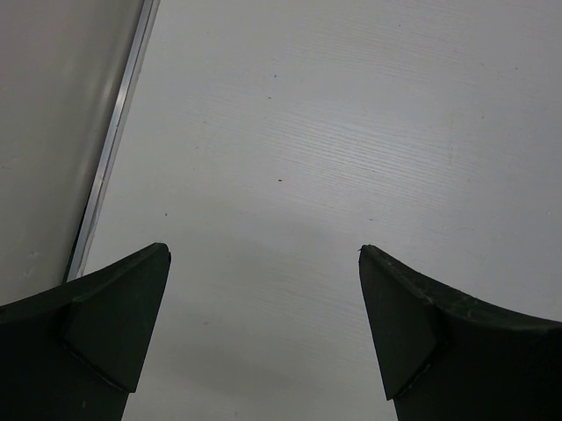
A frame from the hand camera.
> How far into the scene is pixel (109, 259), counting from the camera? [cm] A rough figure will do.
40 cm.
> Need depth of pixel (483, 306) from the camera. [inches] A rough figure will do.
3 in.
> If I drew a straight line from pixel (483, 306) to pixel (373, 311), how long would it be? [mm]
51 mm.
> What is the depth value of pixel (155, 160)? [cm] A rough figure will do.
40 cm.
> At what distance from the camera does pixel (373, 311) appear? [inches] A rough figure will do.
5 in.
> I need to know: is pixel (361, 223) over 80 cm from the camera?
No.
